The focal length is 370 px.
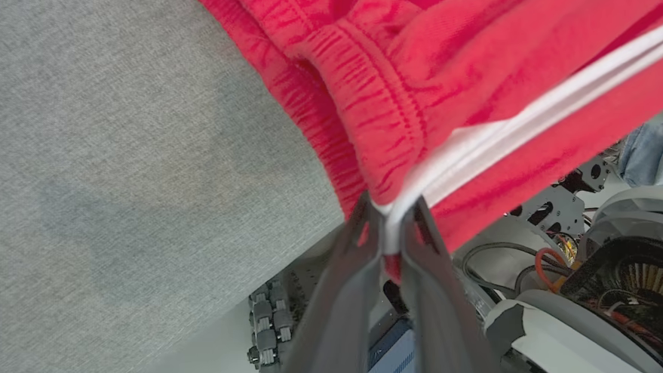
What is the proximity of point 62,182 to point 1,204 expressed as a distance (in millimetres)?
25

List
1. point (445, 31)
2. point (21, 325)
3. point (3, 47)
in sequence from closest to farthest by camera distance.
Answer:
point (445, 31), point (3, 47), point (21, 325)

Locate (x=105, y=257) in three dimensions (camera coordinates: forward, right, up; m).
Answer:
(0.195, -0.111, -0.035)

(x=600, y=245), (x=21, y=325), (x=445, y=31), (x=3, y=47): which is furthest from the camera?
(x=600, y=245)

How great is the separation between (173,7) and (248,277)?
14.7 cm

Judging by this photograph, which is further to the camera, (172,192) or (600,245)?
(600,245)

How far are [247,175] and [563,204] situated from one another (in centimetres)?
54.7

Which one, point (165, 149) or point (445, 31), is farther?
point (165, 149)

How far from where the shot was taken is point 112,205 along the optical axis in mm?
188

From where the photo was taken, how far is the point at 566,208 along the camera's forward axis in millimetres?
557

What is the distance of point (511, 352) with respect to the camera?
0.791ft

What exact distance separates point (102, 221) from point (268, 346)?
1.053ft

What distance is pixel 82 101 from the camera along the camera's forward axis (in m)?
0.171

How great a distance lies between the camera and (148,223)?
197 millimetres

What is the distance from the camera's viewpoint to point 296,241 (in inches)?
9.09

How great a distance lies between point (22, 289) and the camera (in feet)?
0.614

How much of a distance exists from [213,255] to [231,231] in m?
0.017

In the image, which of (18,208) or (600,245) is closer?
(18,208)

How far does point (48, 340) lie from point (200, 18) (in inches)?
6.92

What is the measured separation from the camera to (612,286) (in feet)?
0.916

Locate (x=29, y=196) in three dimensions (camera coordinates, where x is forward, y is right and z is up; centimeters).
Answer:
(17.6, -13.3, -0.4)

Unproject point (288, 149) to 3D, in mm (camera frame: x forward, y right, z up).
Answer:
(210, -23, 21)

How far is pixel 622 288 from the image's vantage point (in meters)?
0.274
